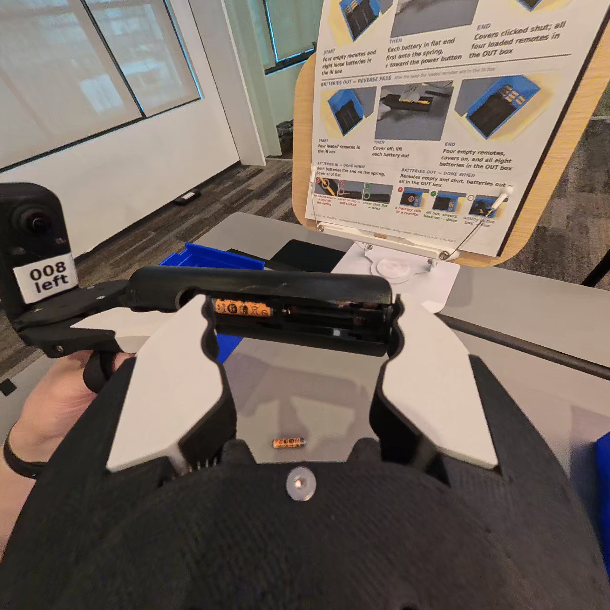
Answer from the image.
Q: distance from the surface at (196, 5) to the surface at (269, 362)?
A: 359.1 centimetres.
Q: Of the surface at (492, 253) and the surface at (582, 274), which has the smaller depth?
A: The surface at (492, 253).
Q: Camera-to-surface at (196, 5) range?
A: 237.1 centimetres.
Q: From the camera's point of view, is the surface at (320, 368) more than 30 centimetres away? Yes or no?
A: Yes.
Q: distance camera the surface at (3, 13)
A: 166.4 centimetres.
